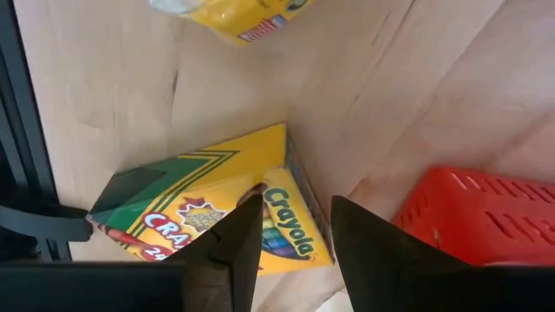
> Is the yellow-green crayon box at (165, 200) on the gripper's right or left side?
Left.
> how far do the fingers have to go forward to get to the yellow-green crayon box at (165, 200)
Looks like 7 millimetres.
